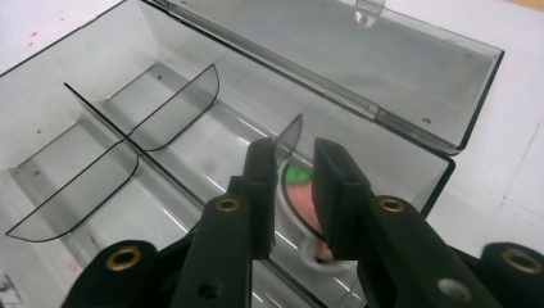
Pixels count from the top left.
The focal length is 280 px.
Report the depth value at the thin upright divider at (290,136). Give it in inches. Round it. Looks like 5 inches.
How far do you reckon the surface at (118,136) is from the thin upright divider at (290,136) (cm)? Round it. My estimate is 10 centimetres.
